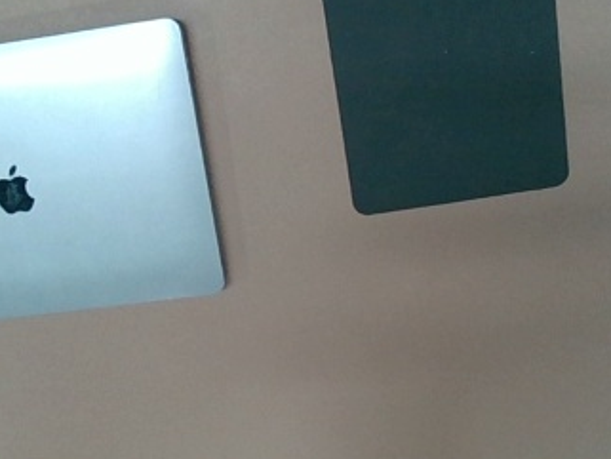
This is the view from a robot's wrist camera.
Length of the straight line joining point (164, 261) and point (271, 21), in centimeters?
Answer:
About 20.0 cm.
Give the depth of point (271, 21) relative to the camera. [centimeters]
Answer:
About 53.4 cm.
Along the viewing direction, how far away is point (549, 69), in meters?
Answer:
About 0.540 m.
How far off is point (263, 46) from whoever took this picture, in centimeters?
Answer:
About 53.9 cm.
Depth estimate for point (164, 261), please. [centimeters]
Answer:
About 57.6 cm.
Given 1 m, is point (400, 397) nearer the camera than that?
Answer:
Yes.
